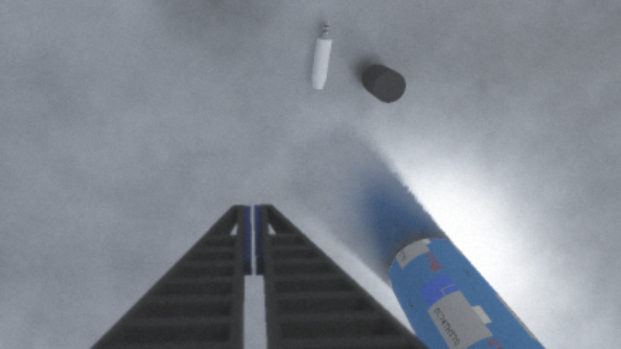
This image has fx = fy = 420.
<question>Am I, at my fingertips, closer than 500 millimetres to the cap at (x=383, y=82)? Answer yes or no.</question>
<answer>Yes.</answer>
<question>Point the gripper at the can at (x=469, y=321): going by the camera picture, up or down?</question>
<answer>Down.</answer>
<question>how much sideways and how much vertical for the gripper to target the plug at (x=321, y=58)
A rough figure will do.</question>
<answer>Right by 50 millimetres / up by 12 millimetres.</answer>
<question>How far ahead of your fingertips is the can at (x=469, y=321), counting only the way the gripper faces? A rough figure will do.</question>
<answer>116 millimetres.</answer>
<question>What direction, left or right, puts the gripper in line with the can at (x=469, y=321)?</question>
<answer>Right.</answer>
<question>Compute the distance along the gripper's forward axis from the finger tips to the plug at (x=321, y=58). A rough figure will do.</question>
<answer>191 millimetres.</answer>
